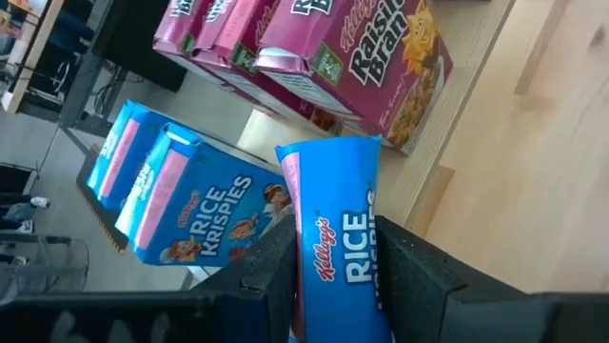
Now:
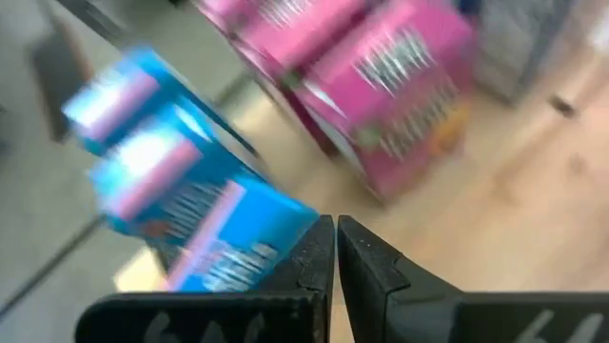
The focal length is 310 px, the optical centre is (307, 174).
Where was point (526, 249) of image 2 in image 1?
[587, 141]
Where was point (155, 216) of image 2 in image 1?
[179, 239]
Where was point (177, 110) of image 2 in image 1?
[164, 134]
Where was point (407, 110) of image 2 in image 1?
[357, 26]
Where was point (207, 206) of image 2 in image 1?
[226, 215]
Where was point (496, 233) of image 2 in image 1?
[545, 140]
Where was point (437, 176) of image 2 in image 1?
[441, 99]
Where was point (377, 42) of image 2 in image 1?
out of view
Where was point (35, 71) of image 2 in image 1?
[88, 199]
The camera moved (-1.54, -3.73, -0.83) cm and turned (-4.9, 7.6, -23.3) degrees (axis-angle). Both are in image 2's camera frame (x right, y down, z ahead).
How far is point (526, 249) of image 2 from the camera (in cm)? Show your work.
In image 1: (587, 141)
Lens distortion: small
Without the rotation = (587, 141) rotated by (4.9, -7.6, 23.3) degrees = (517, 214)
Shift in y = 214 − 249 = -35 px
Pixels from centre = 214 − 174 = 40 px
Depth = (focal length × move down − pixels from centre × move ahead) / shift = (310 × (-3.73) − 40 × (-0.83)) / (-35) = (-1156.3 − (-33.2)) / (-35) = -1123.1 / (-35) = 32.1 cm
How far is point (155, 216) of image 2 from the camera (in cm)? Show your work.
In image 1: (179, 239)
Lens distortion: small
Without the rotation = (179, 239) rotated by (4.9, -7.6, 23.3) degrees = (119, 148)
Shift in y = 148 − 216 = -68 px
Pixels from centre = 148 − 174 = -26 px
Depth = (focal length × move down − pixels from centre × move ahead) / shift = (310 × (-3.73) − (-26) × (-0.83)) / (-68) = (-1156.3 − 21.58) / (-68) = -1177.88 / (-68) = 17.3 cm
